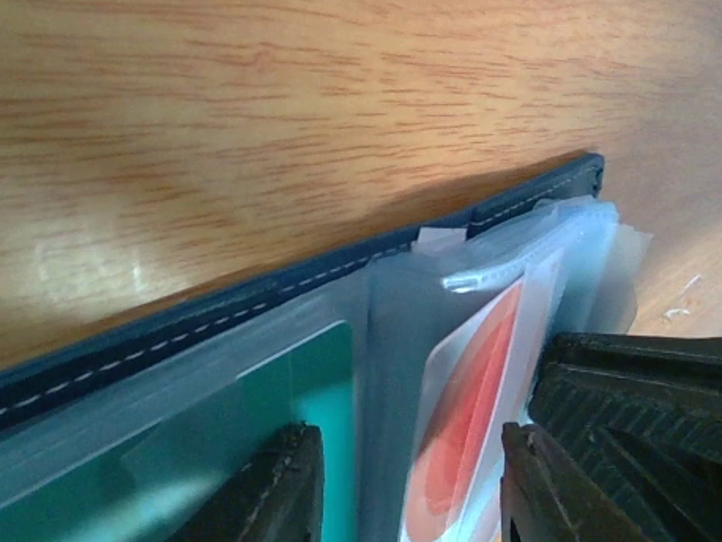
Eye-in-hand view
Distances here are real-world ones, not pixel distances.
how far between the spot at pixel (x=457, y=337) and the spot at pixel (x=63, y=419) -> About 5.5 cm
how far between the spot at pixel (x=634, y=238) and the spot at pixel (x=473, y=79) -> About 7.3 cm
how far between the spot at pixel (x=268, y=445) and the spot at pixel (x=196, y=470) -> About 1.1 cm
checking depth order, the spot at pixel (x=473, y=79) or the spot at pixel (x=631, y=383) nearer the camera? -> The spot at pixel (x=473, y=79)
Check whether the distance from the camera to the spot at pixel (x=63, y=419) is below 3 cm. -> No
